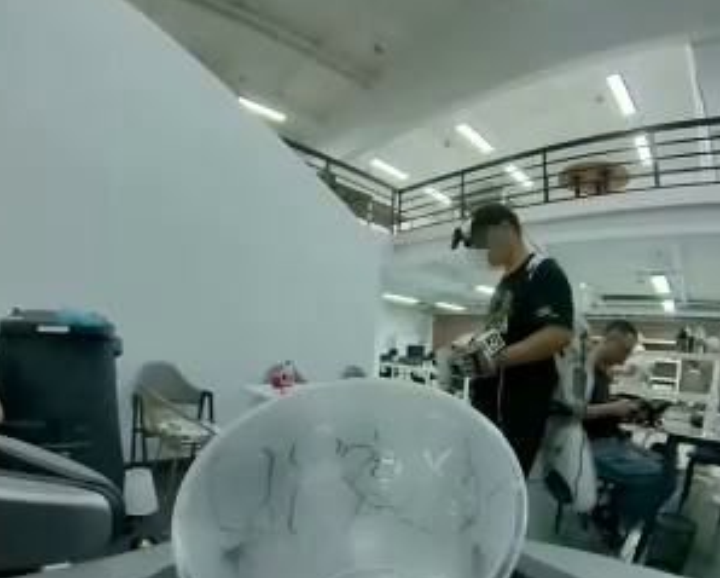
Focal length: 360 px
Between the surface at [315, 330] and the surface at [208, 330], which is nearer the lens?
The surface at [208, 330], I think.
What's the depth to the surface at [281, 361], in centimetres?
The depth is 273 centimetres.
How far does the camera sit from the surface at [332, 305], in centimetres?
Its depth is about 313 centimetres.
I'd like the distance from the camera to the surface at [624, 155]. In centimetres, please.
It's roughly 390 centimetres from the lens.
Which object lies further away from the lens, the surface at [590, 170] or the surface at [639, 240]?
The surface at [590, 170] sits farther back.
